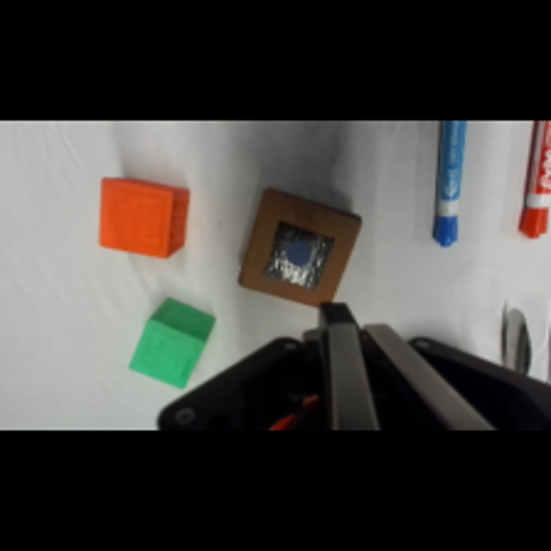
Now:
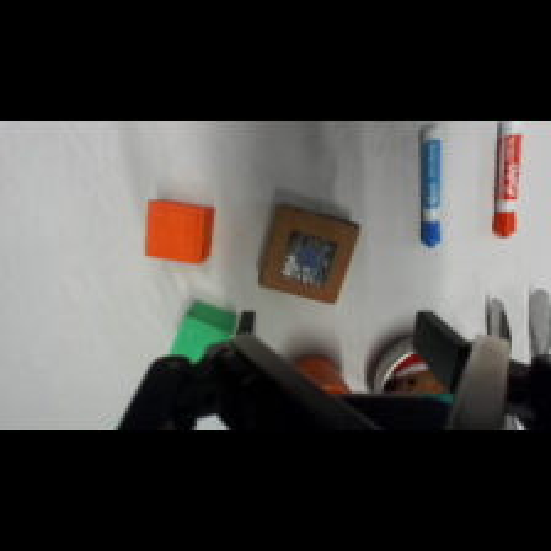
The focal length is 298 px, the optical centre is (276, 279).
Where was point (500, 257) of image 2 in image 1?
[525, 260]
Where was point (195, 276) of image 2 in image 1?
[167, 271]
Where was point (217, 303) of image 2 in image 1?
[194, 303]
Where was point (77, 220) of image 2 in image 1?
[25, 199]
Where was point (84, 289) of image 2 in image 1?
[37, 281]
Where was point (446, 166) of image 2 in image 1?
[470, 149]
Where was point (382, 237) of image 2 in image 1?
[388, 232]
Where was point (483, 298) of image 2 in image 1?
[500, 308]
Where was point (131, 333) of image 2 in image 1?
[93, 333]
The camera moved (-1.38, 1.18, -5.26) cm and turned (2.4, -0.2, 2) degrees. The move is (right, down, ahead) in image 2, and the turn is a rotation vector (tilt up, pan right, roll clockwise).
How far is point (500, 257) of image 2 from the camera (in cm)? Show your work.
Same point in image 1: (525, 260)
Lens distortion: small
Corrected for the turn = (525, 260) rotated by (-2.4, 0.2, -2) degrees = (526, 264)
Shift in x = 526 − 500 = 26 px
Pixels from centre = 526 − 276 = 250 px
Depth = (focal length × move right − pixels from centre × move ahead) ÷ shift = (298 × (-1.38) − 250 × (-5.26)) ÷ 26 = (-411.24 − (-1315)) ÷ 26 = 903.76 ÷ 26 = 34.8 cm
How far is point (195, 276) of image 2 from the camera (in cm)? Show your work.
Same point in image 1: (167, 271)
Lens distortion: small
Corrected for the turn = (167, 271) rotated by (-2.4, 0.2, -2) degrees = (168, 287)
Shift in x = 168 − 195 = -27 px
Pixels from centre = 168 − 276 = -108 px
Depth = (focal length × move right − pixels from centre × move ahead) ÷ shift = (298 × (-1.38) − (-108) × (-5.26)) ÷ (-27) = (-411.24 − 568.08) ÷ (-27) = -979.32 ÷ (-27) = 36.3 cm
